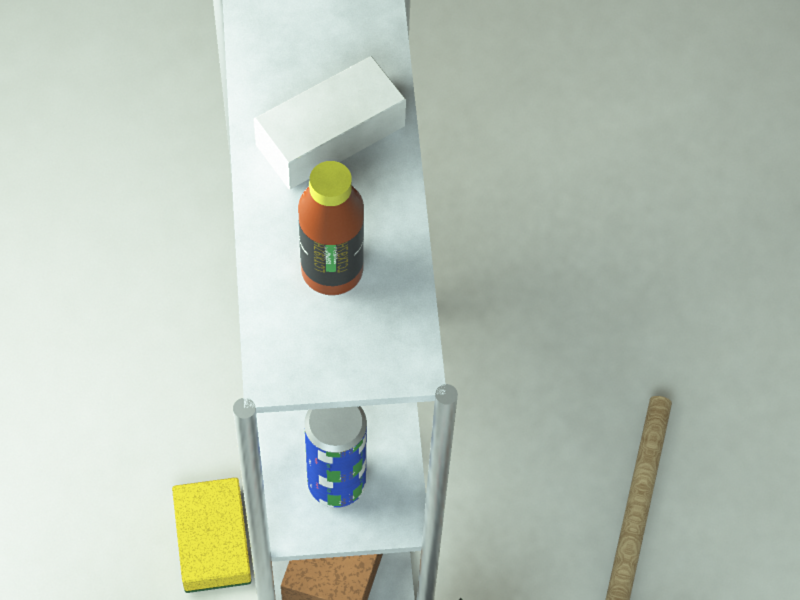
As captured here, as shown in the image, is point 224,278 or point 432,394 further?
point 224,278

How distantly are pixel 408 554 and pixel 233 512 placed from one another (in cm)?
19.1

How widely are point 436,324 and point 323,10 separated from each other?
30.5cm

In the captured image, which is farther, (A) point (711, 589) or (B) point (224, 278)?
(B) point (224, 278)

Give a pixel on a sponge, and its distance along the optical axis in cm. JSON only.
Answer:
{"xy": [211, 535], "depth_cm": 204.4}

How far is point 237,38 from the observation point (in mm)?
1594

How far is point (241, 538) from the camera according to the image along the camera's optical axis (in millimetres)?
2043

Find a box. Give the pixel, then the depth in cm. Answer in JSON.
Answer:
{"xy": [330, 121], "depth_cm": 151.1}

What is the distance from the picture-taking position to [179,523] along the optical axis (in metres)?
2.049

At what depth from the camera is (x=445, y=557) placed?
207.6cm

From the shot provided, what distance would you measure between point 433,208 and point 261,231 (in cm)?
78.3

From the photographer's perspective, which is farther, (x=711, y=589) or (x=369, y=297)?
(x=711, y=589)

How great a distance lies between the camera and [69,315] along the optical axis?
220.1 cm

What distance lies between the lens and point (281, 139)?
1.503m

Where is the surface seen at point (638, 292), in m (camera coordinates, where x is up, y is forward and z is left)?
(0.009, 2.231, -0.274)

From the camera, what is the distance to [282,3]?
63.46 inches

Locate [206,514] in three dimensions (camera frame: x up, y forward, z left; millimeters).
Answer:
(-227, 2055, 205)

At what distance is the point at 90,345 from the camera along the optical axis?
2.184 metres

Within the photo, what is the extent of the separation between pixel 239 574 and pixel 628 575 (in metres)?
0.409
